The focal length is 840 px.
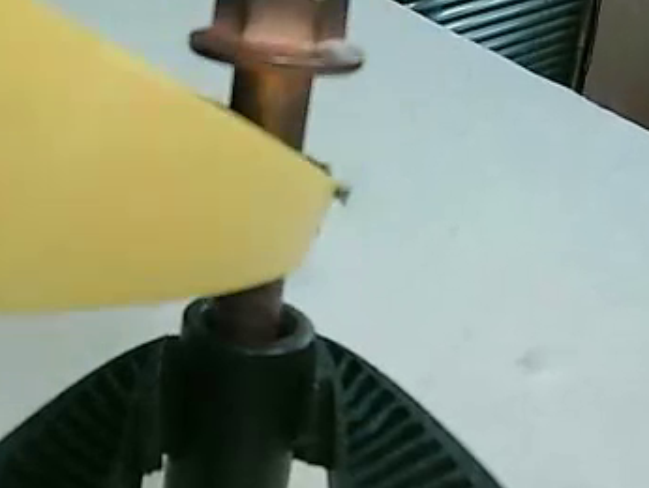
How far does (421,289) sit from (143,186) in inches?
11.19

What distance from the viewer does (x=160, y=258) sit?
0.300 feet

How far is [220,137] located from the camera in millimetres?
90

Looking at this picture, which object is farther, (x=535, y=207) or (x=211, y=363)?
(x=535, y=207)

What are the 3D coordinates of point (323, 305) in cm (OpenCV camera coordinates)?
(0.0, 2.5, 34.8)

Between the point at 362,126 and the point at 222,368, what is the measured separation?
35.6 centimetres

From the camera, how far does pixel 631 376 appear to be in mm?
340

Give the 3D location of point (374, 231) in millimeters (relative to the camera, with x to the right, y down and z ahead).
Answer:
(23, -6, 390)

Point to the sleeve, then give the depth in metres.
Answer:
(237, 449), 0.124 metres

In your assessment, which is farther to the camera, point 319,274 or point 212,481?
point 319,274

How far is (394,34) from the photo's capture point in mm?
562

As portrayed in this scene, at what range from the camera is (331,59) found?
10.8 centimetres

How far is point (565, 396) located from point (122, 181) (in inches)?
10.76

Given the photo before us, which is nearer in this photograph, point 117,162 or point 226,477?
point 117,162

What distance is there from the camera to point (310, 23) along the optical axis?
0.106m

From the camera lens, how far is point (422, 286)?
36.5cm

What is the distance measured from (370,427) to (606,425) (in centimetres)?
23.4

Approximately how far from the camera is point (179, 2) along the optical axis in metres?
0.587
